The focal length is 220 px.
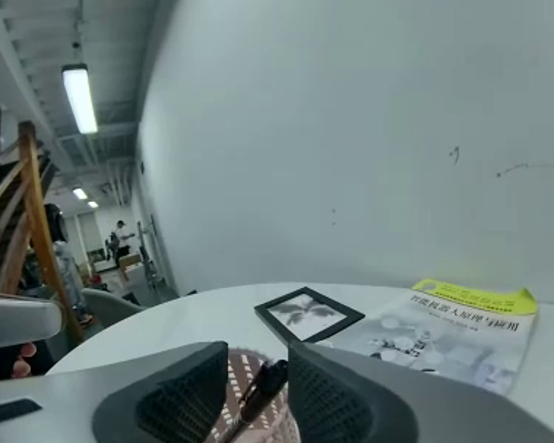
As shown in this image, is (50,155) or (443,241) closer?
(443,241)

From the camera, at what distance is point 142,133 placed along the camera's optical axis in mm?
2239

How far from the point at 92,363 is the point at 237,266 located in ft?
2.224

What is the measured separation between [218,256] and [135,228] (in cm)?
365.3

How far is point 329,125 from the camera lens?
1.431 ft

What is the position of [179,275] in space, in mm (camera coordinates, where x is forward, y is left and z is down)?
(2190, 1051, 583)

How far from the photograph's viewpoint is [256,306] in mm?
396

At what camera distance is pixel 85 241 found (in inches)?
126.96

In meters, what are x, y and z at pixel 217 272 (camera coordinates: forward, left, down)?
(1.151, 0.324, 0.279)

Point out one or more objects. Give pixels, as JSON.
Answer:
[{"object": "black marker", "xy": [259, 398]}]

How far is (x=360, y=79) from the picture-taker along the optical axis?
0.359 m

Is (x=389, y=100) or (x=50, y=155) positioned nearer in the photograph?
(x=389, y=100)

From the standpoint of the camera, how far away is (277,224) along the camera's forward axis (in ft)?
2.119

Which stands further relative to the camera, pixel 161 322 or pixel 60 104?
pixel 60 104

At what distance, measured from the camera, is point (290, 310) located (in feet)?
1.178

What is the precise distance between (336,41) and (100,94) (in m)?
2.862

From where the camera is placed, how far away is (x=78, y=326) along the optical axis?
1791 millimetres

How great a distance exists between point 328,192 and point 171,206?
1.565 metres
